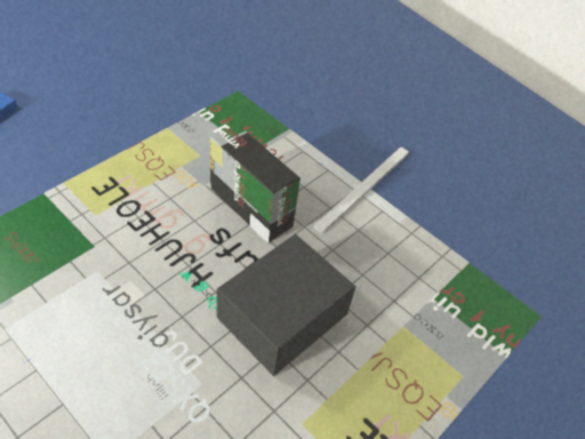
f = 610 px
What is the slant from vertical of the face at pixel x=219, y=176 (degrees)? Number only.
0
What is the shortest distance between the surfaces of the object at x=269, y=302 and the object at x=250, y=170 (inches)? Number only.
1.0
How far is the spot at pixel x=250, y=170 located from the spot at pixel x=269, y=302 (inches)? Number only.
4.0
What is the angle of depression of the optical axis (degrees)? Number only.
50
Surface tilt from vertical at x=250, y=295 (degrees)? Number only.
90
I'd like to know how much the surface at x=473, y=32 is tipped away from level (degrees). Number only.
90
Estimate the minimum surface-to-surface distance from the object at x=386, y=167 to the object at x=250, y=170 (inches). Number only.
0.6
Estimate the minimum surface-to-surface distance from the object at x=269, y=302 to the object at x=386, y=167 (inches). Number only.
1.6
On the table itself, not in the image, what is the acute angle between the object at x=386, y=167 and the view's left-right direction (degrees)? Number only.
50
